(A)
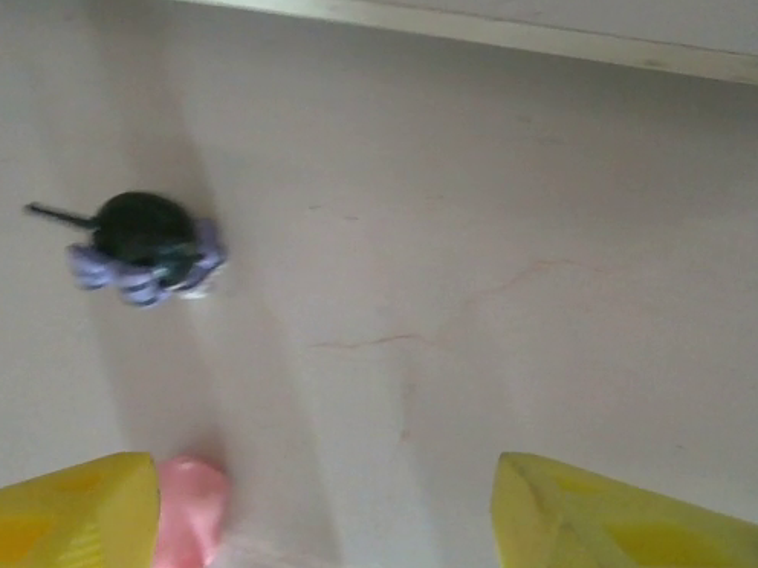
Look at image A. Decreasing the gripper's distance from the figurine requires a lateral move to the left.
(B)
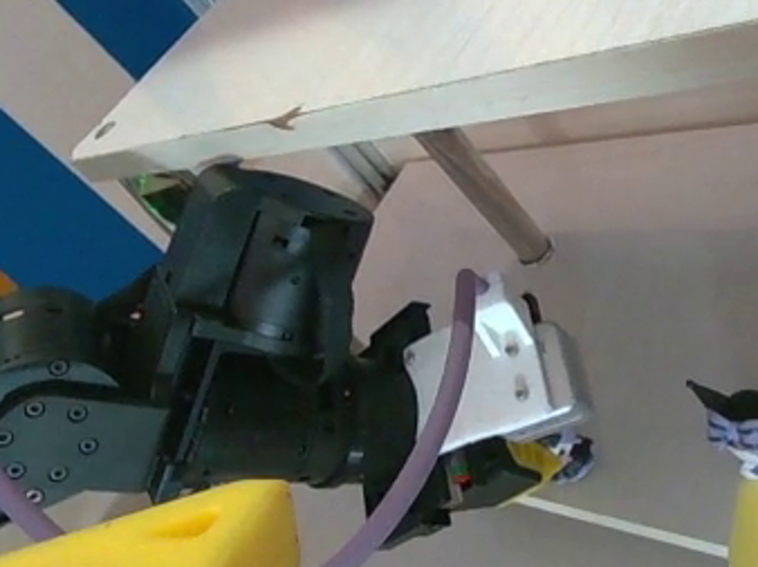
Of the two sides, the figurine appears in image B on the right.
